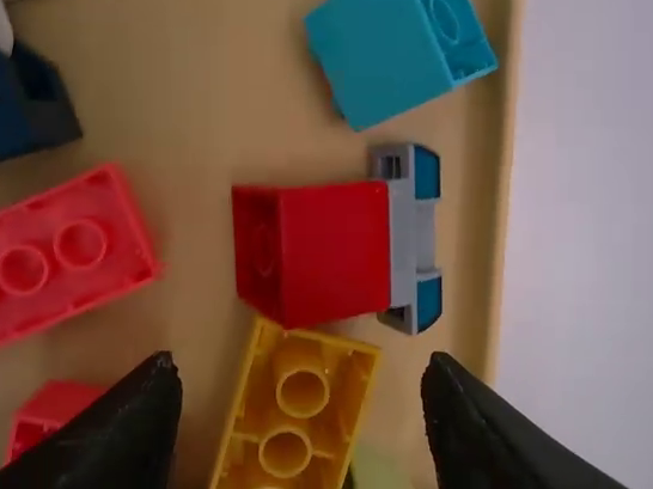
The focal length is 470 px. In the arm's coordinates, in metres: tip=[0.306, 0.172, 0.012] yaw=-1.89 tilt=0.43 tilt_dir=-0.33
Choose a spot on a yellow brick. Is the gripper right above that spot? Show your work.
Yellow brick: at (301, 390)
Where the gripper would land: (299, 346)
Gap right in the image: about 0.000 m
Gap up in the image: about -0.013 m
Image right, in the arm's axes = (cos(yaw), sin(yaw)) = (cos(-1.89), sin(-1.89)) = (-0.314, -0.949)
Image up, in the arm's axes = (-sin(yaw), cos(yaw)) = (0.949, -0.314)
Move = gap right * image right + gap up * image up = 0.000 * (-0.314, -0.949) + (-0.013) * (0.949, -0.314) = (-0.012, 0.004) m
Goal = tip + move = (0.306, 0.172) + (-0.012, 0.004) = (0.294, 0.176) m
Distance to move = sqrt((-0.012)^2 + 0.004^2) = 0.013 m
Lined up (within 0.02 m)? 0.013 < 0.02, so yes
